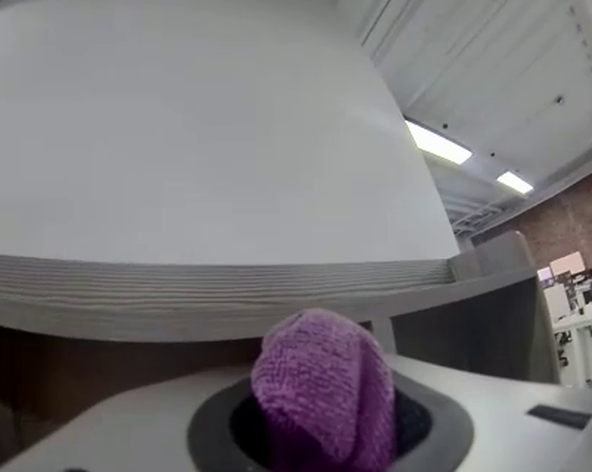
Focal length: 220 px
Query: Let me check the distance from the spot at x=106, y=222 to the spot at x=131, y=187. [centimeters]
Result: 5.0
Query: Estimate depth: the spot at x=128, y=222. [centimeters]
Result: 21.1
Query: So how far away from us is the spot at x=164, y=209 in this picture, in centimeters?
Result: 23.2
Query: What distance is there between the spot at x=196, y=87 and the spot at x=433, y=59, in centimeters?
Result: 195.6
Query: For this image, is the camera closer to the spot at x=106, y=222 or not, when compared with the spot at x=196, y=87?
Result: Yes.
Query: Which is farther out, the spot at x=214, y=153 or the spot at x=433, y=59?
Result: spot at x=433, y=59
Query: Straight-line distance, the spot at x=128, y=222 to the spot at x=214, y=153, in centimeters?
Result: 14.1
